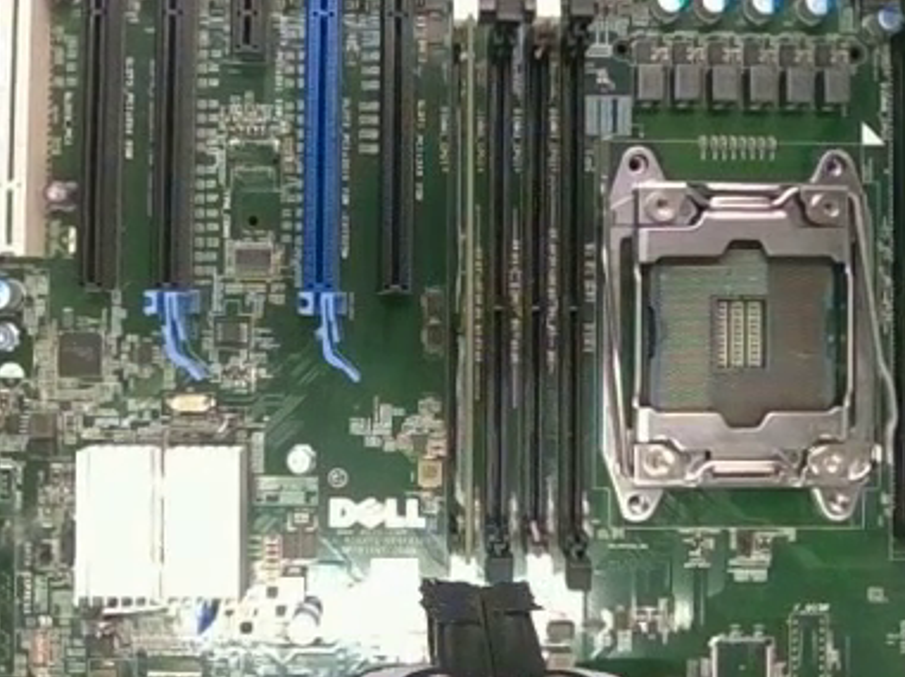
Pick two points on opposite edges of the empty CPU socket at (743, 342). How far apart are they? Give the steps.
Physical size ≈ 8.3 cm
Edge pixels: (743, 184), (743, 485)
Apparent size = 485 - 184 = 301 px
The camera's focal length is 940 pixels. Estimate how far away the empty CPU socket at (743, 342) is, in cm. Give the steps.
Distance from the camera = focal length * physical size / apparent size = 940 * 8.3 / 301 = 25.9 cm
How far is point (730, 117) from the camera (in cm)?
26.4
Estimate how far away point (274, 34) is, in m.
0.263
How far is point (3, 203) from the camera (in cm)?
24.7
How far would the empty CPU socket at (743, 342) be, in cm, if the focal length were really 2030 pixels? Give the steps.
Distance from the camera = focal length * physical size / apparent size = 2030 * 8.3 / 301 = 56.0 cm
